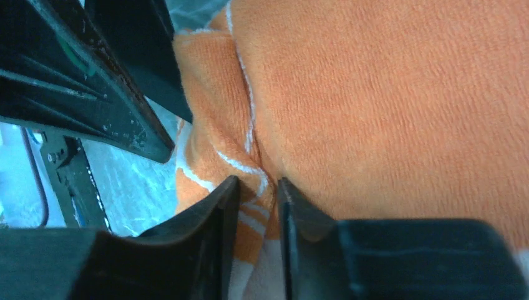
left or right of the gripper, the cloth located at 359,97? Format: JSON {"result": "right"}
